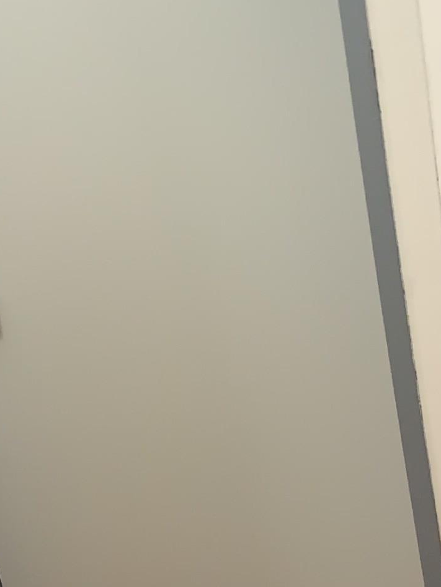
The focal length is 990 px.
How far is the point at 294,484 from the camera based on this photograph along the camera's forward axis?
185cm

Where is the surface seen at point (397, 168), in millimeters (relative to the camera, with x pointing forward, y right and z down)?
(1206, 213, -150)

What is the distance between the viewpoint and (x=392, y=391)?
133 centimetres

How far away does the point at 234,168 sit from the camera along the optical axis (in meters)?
1.70

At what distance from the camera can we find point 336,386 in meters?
1.75

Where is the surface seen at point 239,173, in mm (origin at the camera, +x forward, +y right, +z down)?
(1698, 31, -204)

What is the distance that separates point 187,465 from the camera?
1.92m

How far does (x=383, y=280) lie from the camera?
4.06ft

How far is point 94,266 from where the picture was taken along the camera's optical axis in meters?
1.85

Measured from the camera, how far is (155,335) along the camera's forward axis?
6.09 ft

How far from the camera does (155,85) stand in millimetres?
1700
